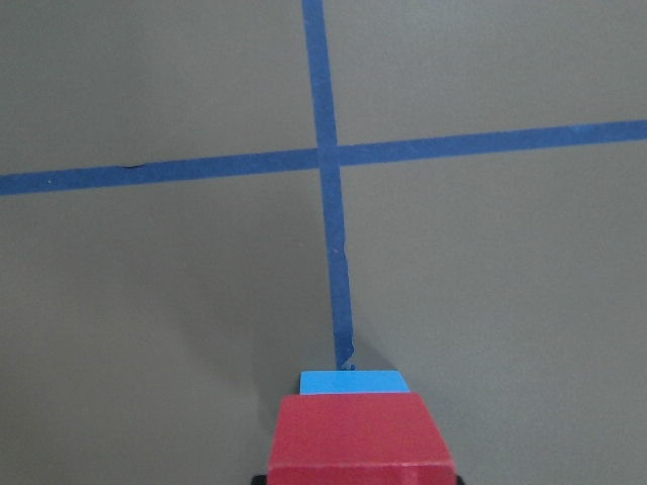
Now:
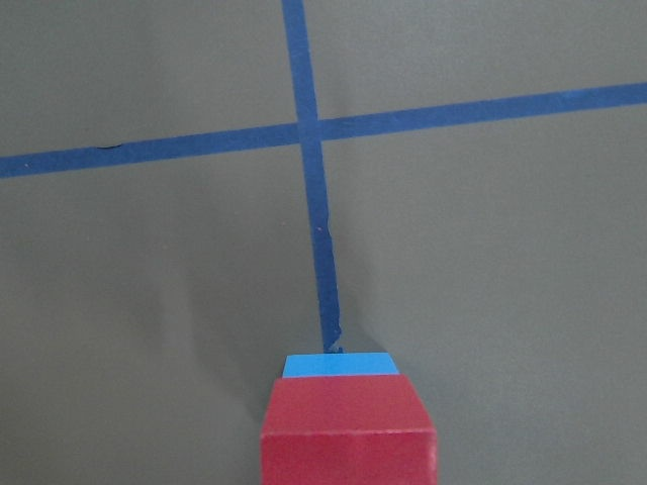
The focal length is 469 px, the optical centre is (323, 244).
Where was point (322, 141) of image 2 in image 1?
[341, 167]
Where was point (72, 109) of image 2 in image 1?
[97, 128]
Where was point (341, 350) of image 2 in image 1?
[353, 367]
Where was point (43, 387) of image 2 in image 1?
[62, 398]
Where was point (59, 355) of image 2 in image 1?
[78, 367]
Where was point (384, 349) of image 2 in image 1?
[395, 367]
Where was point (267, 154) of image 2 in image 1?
[287, 177]
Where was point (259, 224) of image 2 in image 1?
[277, 245]
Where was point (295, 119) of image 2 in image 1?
[315, 145]
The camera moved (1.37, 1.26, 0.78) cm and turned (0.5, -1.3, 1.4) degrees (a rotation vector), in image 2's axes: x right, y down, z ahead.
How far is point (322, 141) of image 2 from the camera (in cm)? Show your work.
In image 1: (341, 167)
Lens distortion: small
Corrected for the turn = (341, 167) rotated by (-0.5, 1.3, -1.4) degrees = (350, 171)
Disparity in y = 171 − 141 = 30 px
Pixels from centre = 171 − 244 = -73 px
Depth = (focal length × move down − pixels from centre × move ahead) ÷ disparity = (469 × 1.26 − (-73) × 0.78) ÷ 30 = (590.94 − (-56.94)) ÷ 30 = 647.88 ÷ 30 = 21.6 cm
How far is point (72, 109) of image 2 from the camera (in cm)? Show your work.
In image 1: (97, 128)
Lens distortion: small
Corrected for the turn = (97, 128) rotated by (-0.5, 1.3, -1.4) degrees = (108, 139)
Disparity in x = 108 − 72 = 36 px
Pixels from centre = 108 − 323 = -215 px
Depth = (focal length × move right − pixels from centre × move ahead) ÷ disparity = (469 × 1.37 − (-215) × 0.78) ÷ 36 = (642.53 − (-167.7)) ÷ 36 = 810.23 ÷ 36 = 22.5 cm
